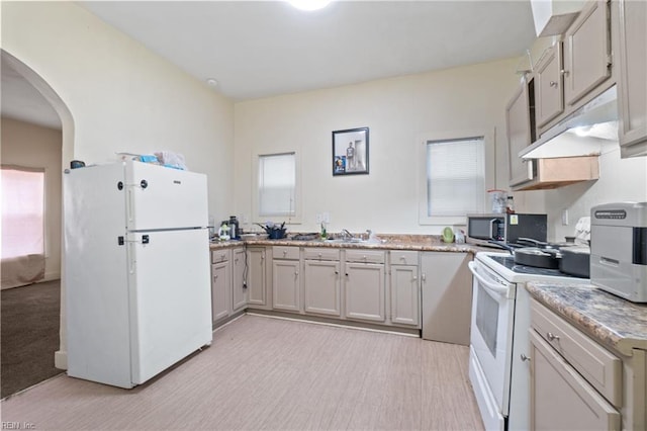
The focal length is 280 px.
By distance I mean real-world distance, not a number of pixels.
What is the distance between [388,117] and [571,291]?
9.28 ft

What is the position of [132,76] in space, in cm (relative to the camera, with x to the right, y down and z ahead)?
(-183, -134, 268)

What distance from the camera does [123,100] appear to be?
8.45 ft

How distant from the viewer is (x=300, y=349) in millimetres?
2520

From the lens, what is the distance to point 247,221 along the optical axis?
4.10 m

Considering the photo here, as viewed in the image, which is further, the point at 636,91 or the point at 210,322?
the point at 210,322

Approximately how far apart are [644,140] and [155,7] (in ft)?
10.3

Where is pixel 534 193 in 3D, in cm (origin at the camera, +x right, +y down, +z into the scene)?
(202, -21, 267)

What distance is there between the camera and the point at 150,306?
1.97 metres

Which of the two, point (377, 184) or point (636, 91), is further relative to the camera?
point (377, 184)

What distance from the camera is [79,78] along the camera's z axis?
7.34ft

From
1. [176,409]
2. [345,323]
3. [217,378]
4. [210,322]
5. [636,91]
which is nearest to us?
[636,91]

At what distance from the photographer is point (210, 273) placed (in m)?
2.75

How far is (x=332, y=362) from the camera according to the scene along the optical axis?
2.30 meters

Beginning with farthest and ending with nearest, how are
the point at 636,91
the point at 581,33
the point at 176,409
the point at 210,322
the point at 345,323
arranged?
the point at 345,323, the point at 210,322, the point at 176,409, the point at 581,33, the point at 636,91

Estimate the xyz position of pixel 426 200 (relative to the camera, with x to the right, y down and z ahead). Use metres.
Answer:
(1.22, -0.17, 3.31)

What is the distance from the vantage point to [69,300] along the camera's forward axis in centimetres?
208

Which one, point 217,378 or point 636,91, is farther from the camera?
point 217,378

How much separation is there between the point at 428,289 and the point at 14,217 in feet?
20.9

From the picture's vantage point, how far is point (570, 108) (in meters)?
1.56

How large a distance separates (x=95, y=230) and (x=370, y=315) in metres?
2.49

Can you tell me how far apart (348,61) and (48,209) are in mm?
5753

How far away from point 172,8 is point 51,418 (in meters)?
2.98
